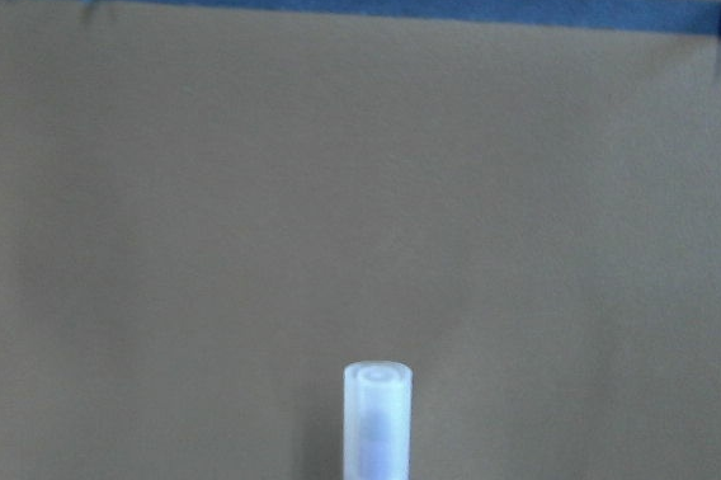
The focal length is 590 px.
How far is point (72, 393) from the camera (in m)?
0.187
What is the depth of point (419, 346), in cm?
18.3
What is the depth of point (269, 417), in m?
0.187
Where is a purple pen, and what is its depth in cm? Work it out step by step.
Position in the image: (377, 386)
Endpoints: (344, 465), (408, 466)
Size in pixels = √((408 − 344)² + (466 − 465)²) = 64 px
Physical size ≈ 1.5 cm
Distance = focal length × physical size / size in pixels = 590 × 1.5 / 64 = 13.8 cm
